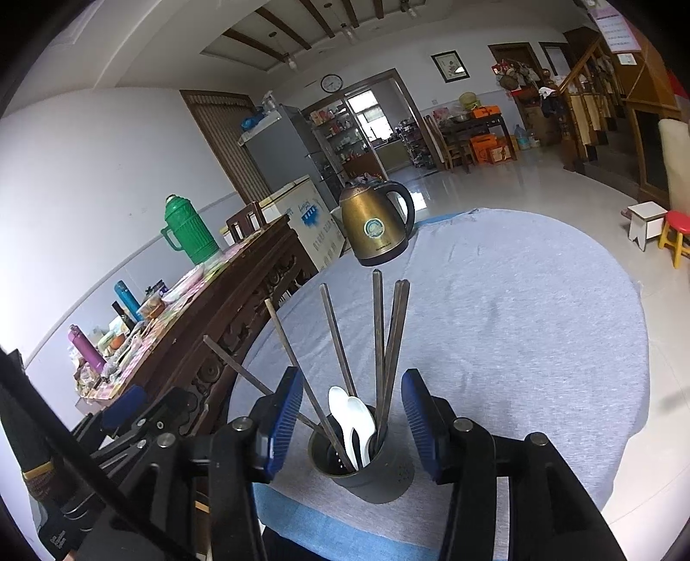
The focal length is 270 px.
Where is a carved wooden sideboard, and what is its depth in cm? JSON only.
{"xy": [228, 312], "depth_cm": 65.5}
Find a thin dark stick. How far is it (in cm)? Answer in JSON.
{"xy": [324, 289], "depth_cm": 25.7}
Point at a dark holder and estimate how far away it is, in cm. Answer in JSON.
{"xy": [387, 476], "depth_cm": 20.3}
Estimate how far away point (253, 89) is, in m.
2.958
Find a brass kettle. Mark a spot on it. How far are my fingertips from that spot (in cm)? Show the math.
Where the fingertips would meet: pixel (351, 376), depth ≈ 12.9 cm
Brass kettle: pixel (377, 230), depth ≈ 66.0 cm
Ahead = object depth - fingertip depth = 66.0 - 12.9 = 53.1 cm
Right of the fingertips ≈ 7.2 cm
Down from the fingertips ≈ -22.2 cm
Straight-line distance = sqrt(ahead^2 + right^2 + down^2) = sqrt(53.1^2 + 7.2^2 + (-22.2)^2) = 58.0 cm
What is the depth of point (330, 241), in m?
2.555
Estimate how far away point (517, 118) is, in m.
3.045
